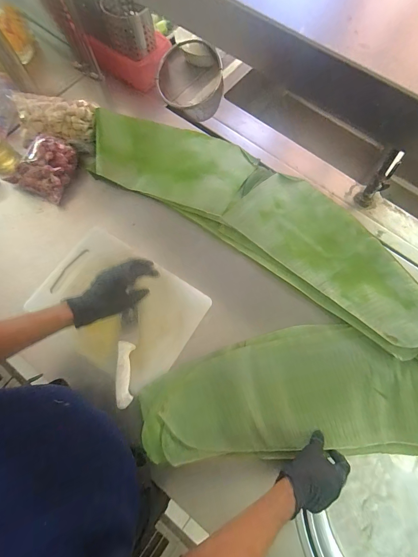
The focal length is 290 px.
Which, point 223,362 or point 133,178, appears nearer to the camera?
point 223,362

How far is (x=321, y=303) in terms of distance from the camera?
628 mm

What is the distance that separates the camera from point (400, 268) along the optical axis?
0.647 m

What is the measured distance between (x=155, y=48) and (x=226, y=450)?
3.163 feet

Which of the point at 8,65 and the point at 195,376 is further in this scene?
the point at 8,65

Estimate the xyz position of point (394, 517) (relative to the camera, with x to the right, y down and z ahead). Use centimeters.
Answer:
(35.8, 45.9, 56.5)

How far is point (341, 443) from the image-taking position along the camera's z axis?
571 millimetres

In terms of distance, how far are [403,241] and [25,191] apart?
947 mm

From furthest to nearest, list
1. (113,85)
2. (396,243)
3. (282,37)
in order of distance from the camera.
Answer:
(113,85)
(282,37)
(396,243)

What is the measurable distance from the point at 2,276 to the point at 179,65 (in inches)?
30.16

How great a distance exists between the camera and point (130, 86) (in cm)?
83.1

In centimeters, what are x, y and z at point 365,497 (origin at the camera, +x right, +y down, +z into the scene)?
(31.0, 43.0, 57.8)

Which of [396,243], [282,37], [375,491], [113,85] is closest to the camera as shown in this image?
[375,491]

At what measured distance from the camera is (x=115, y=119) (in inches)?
28.13

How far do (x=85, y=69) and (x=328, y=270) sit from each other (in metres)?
0.908

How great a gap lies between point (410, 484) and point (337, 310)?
0.362 metres

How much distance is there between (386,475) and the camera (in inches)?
23.12

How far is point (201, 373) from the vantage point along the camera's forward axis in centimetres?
60.5

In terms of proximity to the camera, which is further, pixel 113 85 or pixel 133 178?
pixel 113 85

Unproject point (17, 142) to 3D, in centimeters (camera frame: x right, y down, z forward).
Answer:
(-49.5, -35.3, 73.9)

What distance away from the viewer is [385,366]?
589mm

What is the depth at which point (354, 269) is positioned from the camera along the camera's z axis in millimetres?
641

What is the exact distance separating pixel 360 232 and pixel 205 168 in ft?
1.355
